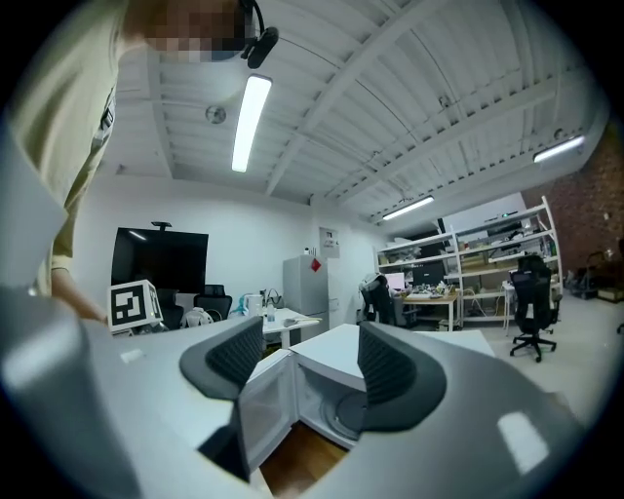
**Let me know the depth of the spot at pixel 393,364. Roughly is fine. Tell me briefly.**
0.05 m from the camera.

**Could you estimate how far the spot at pixel 380,334 is from the camera? Roughly is fine. Tell me briefly.**
0.06 m from the camera.

